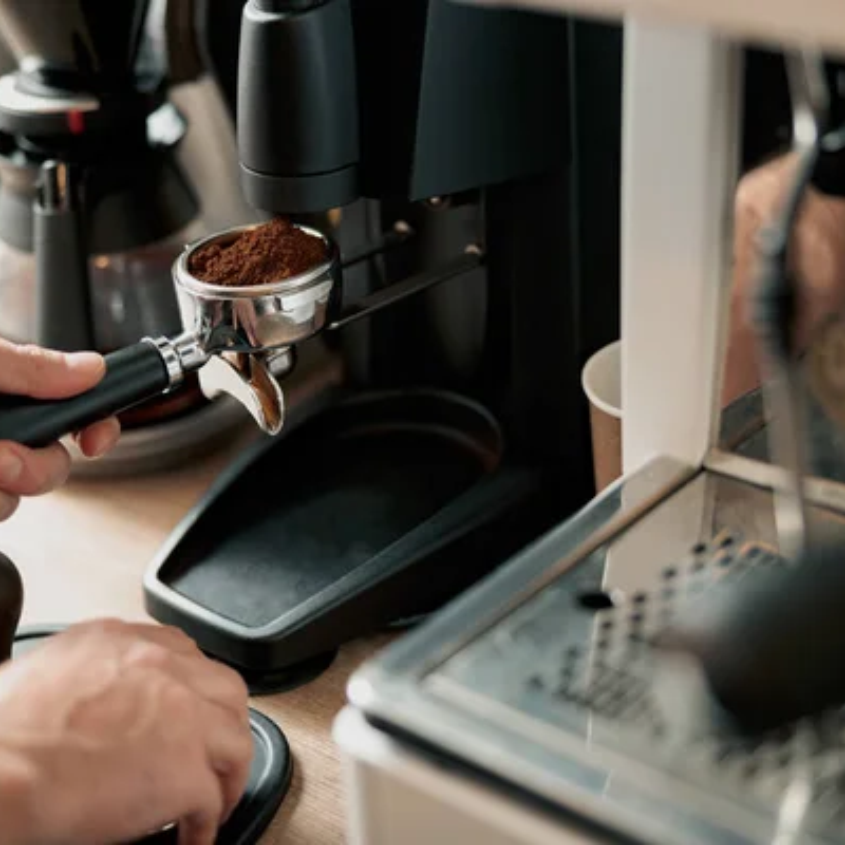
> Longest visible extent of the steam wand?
Approximately 0.175 m
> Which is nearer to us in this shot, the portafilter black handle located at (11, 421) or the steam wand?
The steam wand
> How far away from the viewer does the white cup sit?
Approximately 1.081 m
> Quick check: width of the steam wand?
Approximately 0.013 m
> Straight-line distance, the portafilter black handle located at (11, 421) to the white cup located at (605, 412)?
Approximately 0.278 m
